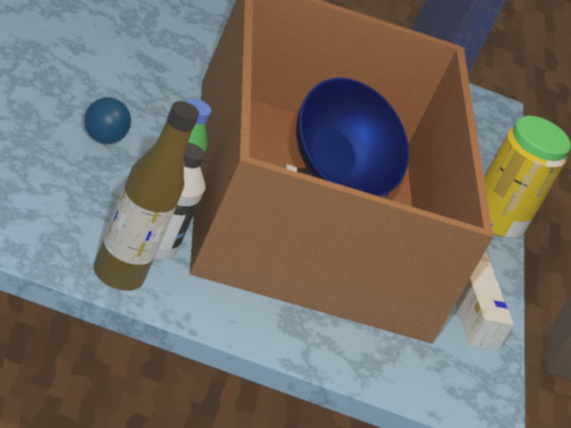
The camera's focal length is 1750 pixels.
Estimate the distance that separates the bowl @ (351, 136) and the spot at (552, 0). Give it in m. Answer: Approximately 2.79m
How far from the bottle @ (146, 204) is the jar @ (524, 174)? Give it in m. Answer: Approximately 0.58m
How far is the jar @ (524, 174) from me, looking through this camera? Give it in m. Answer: Approximately 2.21m
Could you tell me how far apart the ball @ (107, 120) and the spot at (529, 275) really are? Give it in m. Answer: Approximately 1.85m
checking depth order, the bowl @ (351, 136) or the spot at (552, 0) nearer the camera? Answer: The bowl @ (351, 136)
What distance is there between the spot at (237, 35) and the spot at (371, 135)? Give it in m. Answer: Approximately 0.21m
